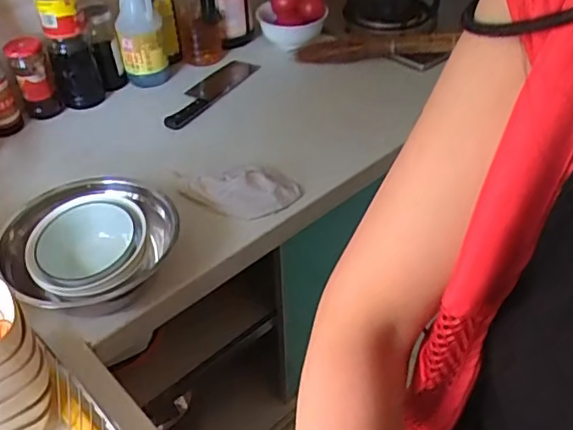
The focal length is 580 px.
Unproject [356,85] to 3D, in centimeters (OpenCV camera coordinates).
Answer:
(14.5, -26.8, 122.5)

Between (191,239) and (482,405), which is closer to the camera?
(482,405)

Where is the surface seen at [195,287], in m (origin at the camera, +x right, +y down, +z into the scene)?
(-0.123, 0.097, 0.774)

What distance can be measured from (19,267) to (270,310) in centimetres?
55.0

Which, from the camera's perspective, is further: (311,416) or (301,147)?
(301,147)

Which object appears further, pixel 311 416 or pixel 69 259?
pixel 69 259

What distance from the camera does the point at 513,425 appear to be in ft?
1.136

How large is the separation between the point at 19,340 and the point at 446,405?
36.1 centimetres

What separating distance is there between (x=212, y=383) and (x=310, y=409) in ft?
2.701

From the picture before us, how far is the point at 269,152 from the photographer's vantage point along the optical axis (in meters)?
1.145

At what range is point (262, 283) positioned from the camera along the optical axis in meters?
1.106

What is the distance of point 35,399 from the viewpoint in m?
0.536

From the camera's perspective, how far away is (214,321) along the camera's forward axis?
104.8cm

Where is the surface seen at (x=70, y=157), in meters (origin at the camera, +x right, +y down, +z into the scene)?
(-0.398, -0.107, 1.057)

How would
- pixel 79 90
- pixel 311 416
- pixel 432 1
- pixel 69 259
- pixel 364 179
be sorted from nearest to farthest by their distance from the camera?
pixel 311 416 < pixel 69 259 < pixel 364 179 < pixel 79 90 < pixel 432 1

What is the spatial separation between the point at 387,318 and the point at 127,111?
34.09 inches

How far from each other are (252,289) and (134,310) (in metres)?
0.390

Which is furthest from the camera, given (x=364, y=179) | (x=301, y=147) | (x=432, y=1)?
(x=432, y=1)

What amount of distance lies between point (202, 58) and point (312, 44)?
0.236 meters

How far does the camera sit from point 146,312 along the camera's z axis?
0.726 meters

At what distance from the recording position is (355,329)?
335 millimetres

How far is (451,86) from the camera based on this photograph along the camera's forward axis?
0.978 ft

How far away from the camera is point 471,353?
343mm
